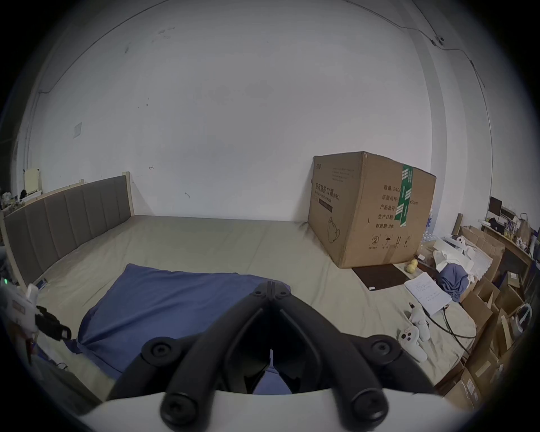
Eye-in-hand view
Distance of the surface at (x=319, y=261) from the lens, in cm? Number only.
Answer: 68.6
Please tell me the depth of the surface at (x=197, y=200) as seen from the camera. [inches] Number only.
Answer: 44.1
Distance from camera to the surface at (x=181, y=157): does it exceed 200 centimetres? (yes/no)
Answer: no
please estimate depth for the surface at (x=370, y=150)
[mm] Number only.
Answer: 1060
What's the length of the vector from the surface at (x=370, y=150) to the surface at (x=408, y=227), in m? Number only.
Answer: 0.764
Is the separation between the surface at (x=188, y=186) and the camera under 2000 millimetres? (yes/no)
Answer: yes
